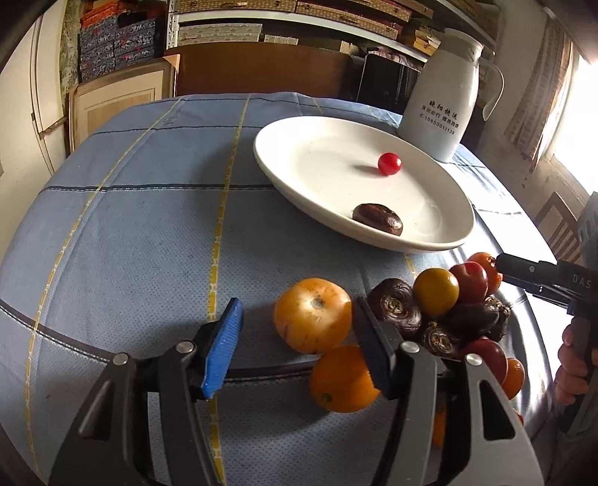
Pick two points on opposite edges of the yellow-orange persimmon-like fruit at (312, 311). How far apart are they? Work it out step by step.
Actual size: about 4.0 cm
Endpoints: (312, 277), (312, 354)
Size in pixels = 354 - 277 = 77 px
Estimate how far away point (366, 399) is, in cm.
8.7
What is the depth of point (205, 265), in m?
0.151
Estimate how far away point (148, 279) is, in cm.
13.5
